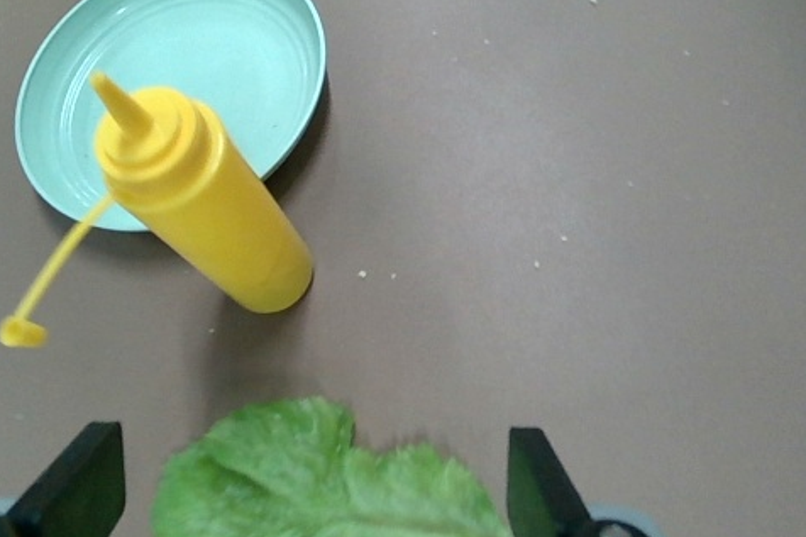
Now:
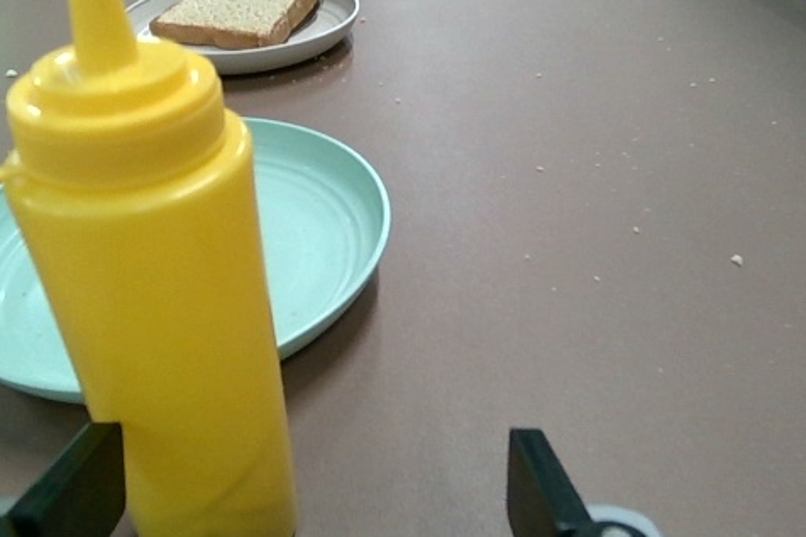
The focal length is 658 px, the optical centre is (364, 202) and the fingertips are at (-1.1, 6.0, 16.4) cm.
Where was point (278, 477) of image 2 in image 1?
[296, 252]
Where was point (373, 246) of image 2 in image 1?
[317, 60]
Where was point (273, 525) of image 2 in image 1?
[301, 274]
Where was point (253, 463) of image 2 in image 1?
[280, 255]
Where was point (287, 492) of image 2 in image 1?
[303, 255]
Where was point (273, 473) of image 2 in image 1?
[292, 253]
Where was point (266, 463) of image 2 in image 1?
[288, 250]
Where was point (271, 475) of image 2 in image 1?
[292, 254]
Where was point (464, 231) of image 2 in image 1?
[384, 19]
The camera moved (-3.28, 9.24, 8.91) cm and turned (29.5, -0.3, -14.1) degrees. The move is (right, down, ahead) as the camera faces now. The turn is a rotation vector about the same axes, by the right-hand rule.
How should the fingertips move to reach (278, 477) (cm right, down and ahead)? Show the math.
Match in image 1: (296, 252)
Lens distortion: small
Without the rotation = (296, 252) rotated by (-29.5, 0.3, 14.1) degrees = (227, 615)
Parallax in y = 615 - 477 = 138 px
Pixels from centre = 615 - 202 = 413 px
Depth = (focal length * move down - pixels from centre * move ahead) / parallax = (658 * 9.24 - 413 * 8.91) / 138 = (6079.92 - 3679.83) / 138 = 2400.09 / 138 = 17.4 cm
Right of the camera = (x - centre x) * depth / focal length = (278 - 364) * 17.4 / 658 = -2.3 cm
Down from the camera = (y - centre y) * depth / focal length = (477 - 202) * 17.4 / 658 = 7.3 cm
Offset = (right, down, depth) - fingertips = (-2.3, 7.3, 17.4) - (-1.1, 6.0, 16.4) = (-1.2, 1.3, 1.0) cm
Between the fingers? maybe
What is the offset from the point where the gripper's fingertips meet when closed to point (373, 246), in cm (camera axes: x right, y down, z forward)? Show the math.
Match in image 1: (317, 60)
Lens distortion: small
Without the rotation = (317, 60) rotated by (-29.5, 0.3, 14.1) degrees = (313, 396)
Parallax in y = 396 - 246 = 150 px
Pixels from centre = 396 - 202 = 194 px
Depth = (focal length * move down - pixels from centre * move ahead) / parallax = (658 * 9.24 - 194 * 8.91) / 150 = (6079.92 - 1728.54) / 150 = 4351.38 / 150 = 29.0 cm
Right of the camera = (x - centre x) * depth / focal length = (373 - 364) * 29.0 / 658 = 0.4 cm
Down from the camera = (y - centre y) * depth / focal length = (246 - 202) * 29.0 / 658 = 1.9 cm
Offset = (right, down, depth) - fingertips = (0.4, 1.9, 29.0) - (-1.1, 6.0, 16.4) = (1.5, -4.1, 12.6) cm
Between the fingers? no
